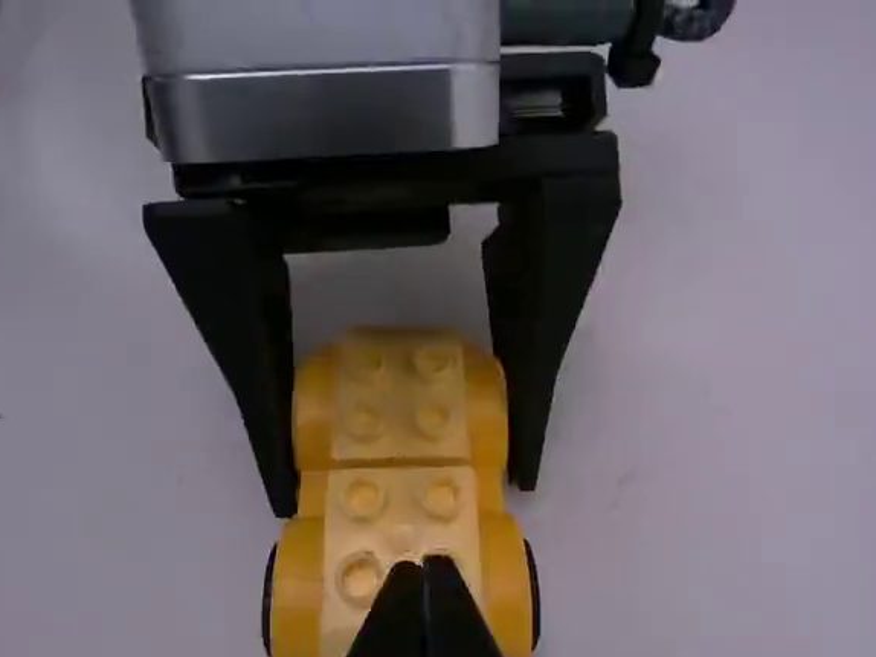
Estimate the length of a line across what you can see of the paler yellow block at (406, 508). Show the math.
Actual size ≈ 5.0 cm
Edges: (287, 524), (502, 496)
Apparent size = √((502 - 287)² + (524 - 496)²) = 217 px
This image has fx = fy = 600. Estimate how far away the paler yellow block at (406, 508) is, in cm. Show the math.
Distance = focal length × actual size / apparent size = 600 × 5.0 / 217 = 13.8 cm
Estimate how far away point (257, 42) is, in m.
0.10
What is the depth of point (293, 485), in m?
0.15
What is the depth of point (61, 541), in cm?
16.9
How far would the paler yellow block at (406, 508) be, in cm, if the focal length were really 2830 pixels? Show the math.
Distance = focal length × actual size / apparent size = 2830 × 5.0 / 217 = 65.2 cm
